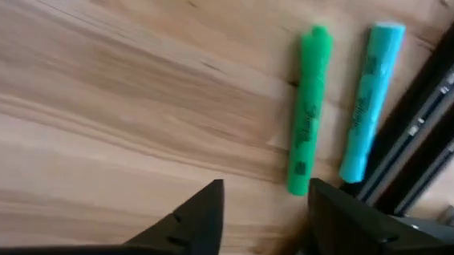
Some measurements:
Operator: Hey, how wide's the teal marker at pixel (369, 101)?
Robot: 18 millimeters.
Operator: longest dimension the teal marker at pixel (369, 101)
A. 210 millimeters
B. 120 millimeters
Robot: B.
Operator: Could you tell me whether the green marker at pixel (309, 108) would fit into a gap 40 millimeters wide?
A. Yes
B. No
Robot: A.
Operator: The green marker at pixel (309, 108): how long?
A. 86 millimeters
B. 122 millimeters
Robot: B.
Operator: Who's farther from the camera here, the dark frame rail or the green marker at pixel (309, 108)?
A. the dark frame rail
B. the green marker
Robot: A.
